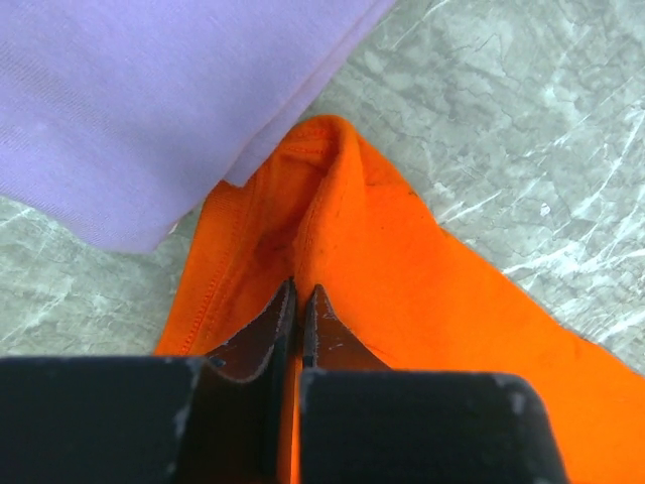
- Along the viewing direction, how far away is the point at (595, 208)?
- 8.8 inches
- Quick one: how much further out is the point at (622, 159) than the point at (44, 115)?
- 4.6 inches
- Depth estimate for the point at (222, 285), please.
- 6.5 inches
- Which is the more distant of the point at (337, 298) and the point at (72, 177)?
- the point at (337, 298)
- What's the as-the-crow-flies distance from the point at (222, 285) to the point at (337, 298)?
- 2.0 inches
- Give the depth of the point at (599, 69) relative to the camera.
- 7.5 inches
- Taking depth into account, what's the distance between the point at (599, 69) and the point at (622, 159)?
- 2.2 inches
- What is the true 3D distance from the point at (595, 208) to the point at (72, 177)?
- 10.0 inches
